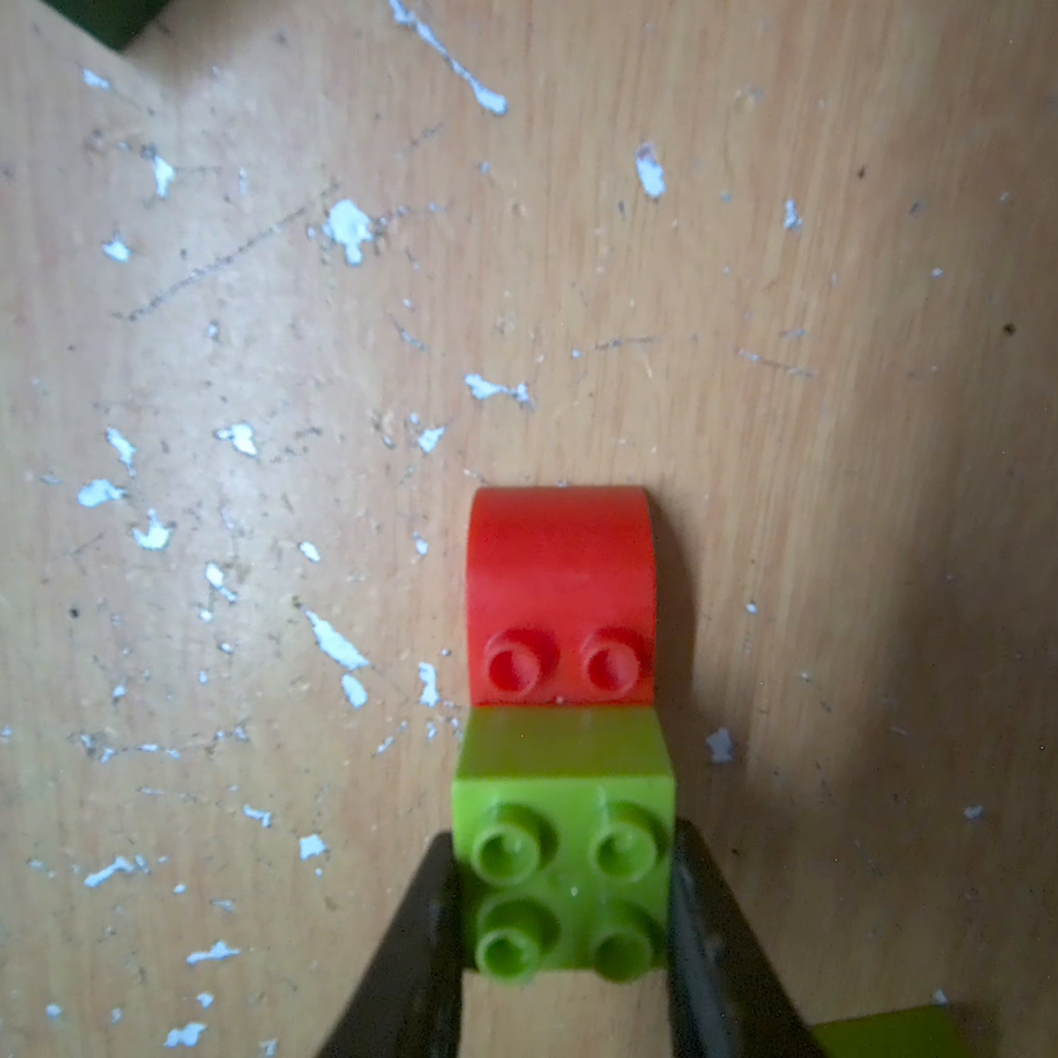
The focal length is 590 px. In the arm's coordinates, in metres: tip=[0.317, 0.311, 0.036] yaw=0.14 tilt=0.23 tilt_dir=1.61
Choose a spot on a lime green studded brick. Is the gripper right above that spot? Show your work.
Lime green studded brick: pixel (565, 777)
Where the gripper would land: (548, 861)
Offset right in the picture ≈ 0.002 m
Offset up in the picture ≈ 0.021 m
Picture right, in the arm's axes = (cos(yaw), sin(yaw)) = (cos(0.14), sin(0.14)) = (0.990, 0.140)
Picture up, in the arm's axes = (-sin(yaw), cos(yaw)) = (-0.140, 0.990)
Move = offset right × picture right + offset up × picture up = 0.002 × (0.990, 0.140) + 0.021 × (-0.140, 0.990) = (-0.001, 0.021) m
Target = tip + move = (0.317, 0.311) + (-0.001, 0.021) = (0.316, 0.332) m
Distance to move = √((-0.001)² + 0.021²) = 0.021 m
Lined up (within 0.02 m)? 0.021 ≥ 0.02, so no
